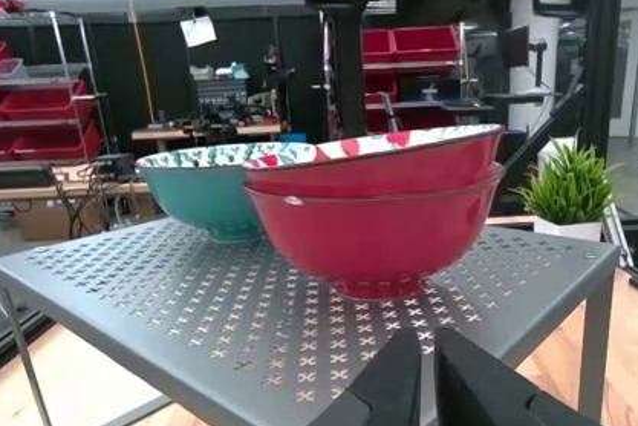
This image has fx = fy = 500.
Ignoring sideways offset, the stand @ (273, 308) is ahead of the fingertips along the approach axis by 0.107 m.
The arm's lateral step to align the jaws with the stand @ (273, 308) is 0.060 m to the left.
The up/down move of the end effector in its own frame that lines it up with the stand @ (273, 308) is 0.038 m down.
